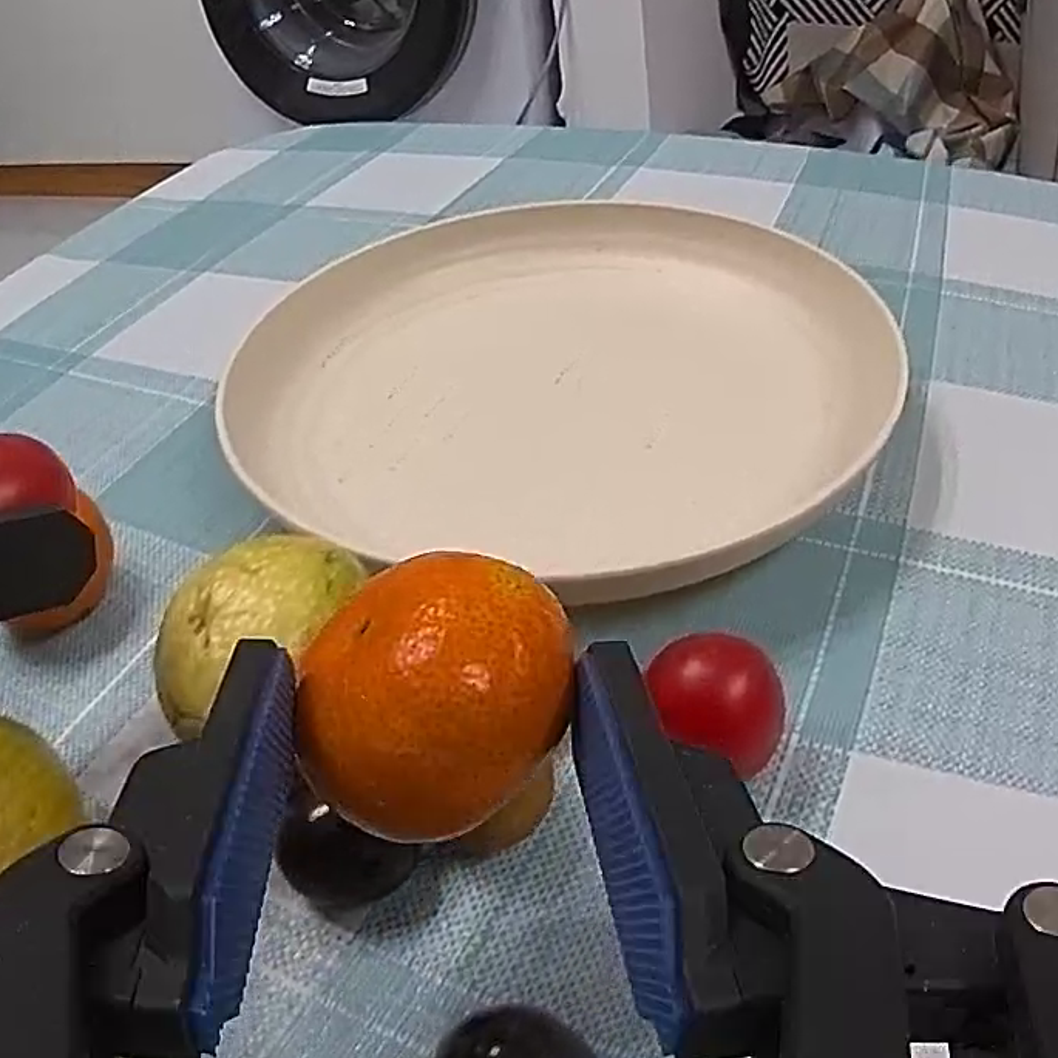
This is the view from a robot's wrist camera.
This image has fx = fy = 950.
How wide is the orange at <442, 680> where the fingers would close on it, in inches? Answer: 1.2 in
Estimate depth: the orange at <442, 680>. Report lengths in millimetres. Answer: 108 mm
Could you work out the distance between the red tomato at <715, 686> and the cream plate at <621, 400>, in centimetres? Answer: 13.3 cm
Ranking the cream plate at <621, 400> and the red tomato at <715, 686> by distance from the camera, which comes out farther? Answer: The cream plate
